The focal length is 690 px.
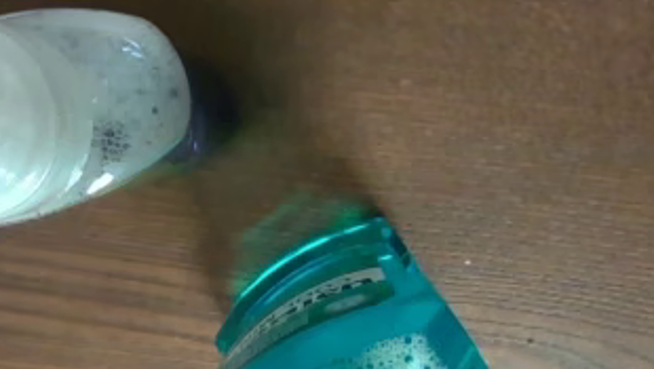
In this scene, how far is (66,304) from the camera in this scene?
0.265m

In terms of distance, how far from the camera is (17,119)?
130mm

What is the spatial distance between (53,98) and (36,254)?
0.144m

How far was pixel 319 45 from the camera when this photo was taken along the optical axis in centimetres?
25.8

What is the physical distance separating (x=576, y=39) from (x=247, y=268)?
0.150m

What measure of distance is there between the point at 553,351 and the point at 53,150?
0.687 feet

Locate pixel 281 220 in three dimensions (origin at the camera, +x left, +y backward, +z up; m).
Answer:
(0.018, -0.264, -0.014)

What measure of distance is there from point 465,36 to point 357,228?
3.18 inches

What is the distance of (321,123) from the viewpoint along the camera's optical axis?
261mm

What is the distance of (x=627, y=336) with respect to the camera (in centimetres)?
27.0

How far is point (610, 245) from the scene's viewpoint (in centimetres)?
26.7

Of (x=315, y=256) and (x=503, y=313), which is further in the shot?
(x=503, y=313)

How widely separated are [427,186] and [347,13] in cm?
7.1

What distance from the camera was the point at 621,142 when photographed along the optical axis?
0.865 ft

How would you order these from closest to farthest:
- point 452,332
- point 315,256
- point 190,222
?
point 452,332
point 315,256
point 190,222

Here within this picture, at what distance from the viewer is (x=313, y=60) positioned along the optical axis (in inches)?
10.18

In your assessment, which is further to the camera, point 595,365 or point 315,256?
point 595,365

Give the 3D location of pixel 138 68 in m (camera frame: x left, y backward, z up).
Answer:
(0.044, -0.160, 0.027)

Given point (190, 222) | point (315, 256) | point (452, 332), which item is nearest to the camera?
point (452, 332)

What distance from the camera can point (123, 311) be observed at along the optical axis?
0.266 m

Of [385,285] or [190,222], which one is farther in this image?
[190,222]

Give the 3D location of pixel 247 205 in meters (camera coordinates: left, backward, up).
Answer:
(0.031, -0.263, -0.008)

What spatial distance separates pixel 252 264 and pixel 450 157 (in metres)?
0.086
